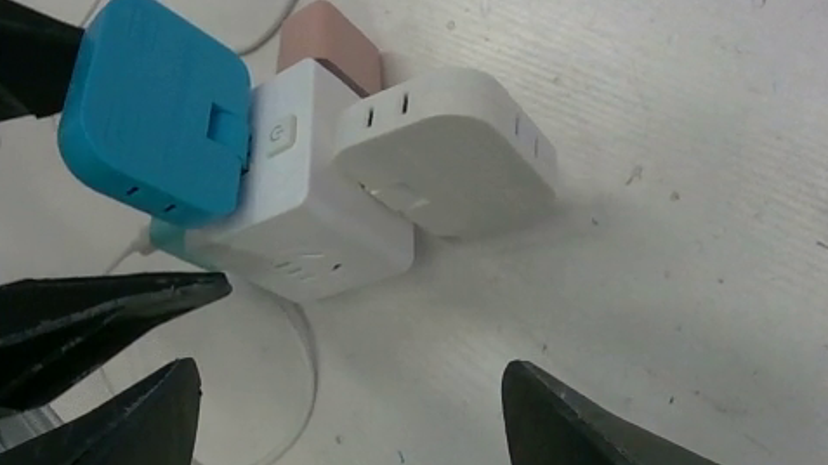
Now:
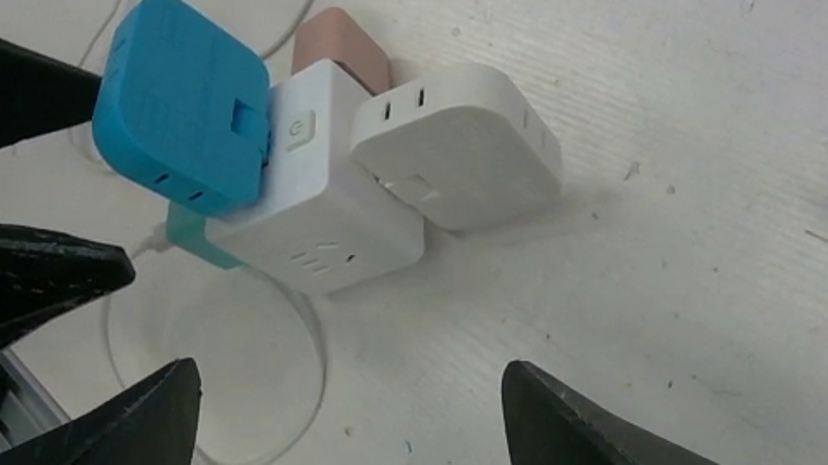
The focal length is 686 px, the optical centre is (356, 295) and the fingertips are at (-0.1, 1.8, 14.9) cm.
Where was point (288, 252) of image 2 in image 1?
[272, 261]
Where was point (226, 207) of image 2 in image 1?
[202, 218]
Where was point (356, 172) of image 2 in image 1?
[340, 180]
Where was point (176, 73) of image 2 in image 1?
[148, 77]
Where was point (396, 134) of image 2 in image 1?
[379, 142]
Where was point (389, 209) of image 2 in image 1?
[376, 216]
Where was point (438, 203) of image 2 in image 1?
[427, 211]
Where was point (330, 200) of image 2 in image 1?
[312, 210]
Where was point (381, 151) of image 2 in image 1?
[364, 159]
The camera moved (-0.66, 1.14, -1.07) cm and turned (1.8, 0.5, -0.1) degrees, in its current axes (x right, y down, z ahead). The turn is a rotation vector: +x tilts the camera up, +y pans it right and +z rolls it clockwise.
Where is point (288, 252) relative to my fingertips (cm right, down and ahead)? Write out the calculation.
Same point in image 1: (272, 261)
Lens distortion: small
Corrected for the turn = (272, 261) rotated by (-1.8, -0.5, 0.1) degrees = (266, 282)
Disparity in y = 282 - 252 = 30 px
Pixels from centre = 282 - 295 = -13 px
Depth = (focal length · move down - pixels from centre · move ahead) / disparity = (686 · 1.14 - (-13) · (-1.07)) / 30 = (782.04 - 13.91) / 30 = 768.13 / 30 = 25.6 cm
Right of the camera = (x - centre x) · depth / focal length = (288 - 356) · 25.6 / 686 = -2.5 cm
Down from the camera = (y - centre y) · depth / focal length = (252 - 295) · 25.6 / 686 = -1.6 cm
From the fingertips = (right, down, depth) - fingertips = (-2.5, -1.6, 25.6) - (-0.1, 1.8, 14.9) = (-2.4, -3.4, 10.7) cm
Would closing now pinch that exact spot? no
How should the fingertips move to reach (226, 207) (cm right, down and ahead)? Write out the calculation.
Same point in image 1: (202, 218)
Lens distortion: small
Corrected for the turn = (202, 218) rotated by (-1.8, -0.5, 0.1) degrees = (196, 239)
Disparity in y = 239 - 207 = 32 px
Pixels from centre = 239 - 295 = -56 px
Depth = (focal length · move down - pixels from centre · move ahead) / disparity = (686 · 1.14 - (-56) · (-1.07)) / 32 = (782.04 - 59.92) / 32 = 722.12 / 32 = 22.6 cm
Right of the camera = (x - centre x) · depth / focal length = (226 - 356) · 22.6 / 686 = -4.3 cm
Down from the camera = (y - centre y) · depth / focal length = (207 - 295) · 22.6 / 686 = -2.9 cm
From the fingertips = (right, down, depth) - fingertips = (-4.3, -2.9, 22.6) - (-0.1, 1.8, 14.9) = (-4.2, -4.7, 7.7) cm
Would closing now pinch that exact spot? no
